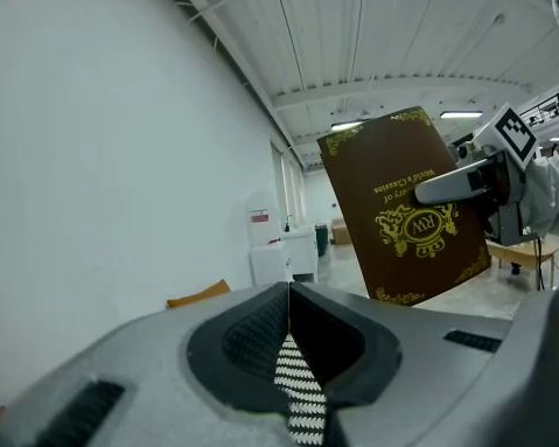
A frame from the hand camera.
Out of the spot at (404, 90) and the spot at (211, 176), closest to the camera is the spot at (211, 176).
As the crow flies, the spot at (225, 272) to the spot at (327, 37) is 2.37 m.
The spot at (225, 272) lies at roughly 1.19 m from the camera.
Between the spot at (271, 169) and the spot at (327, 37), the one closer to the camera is the spot at (327, 37).
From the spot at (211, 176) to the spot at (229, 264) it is 0.63 m.
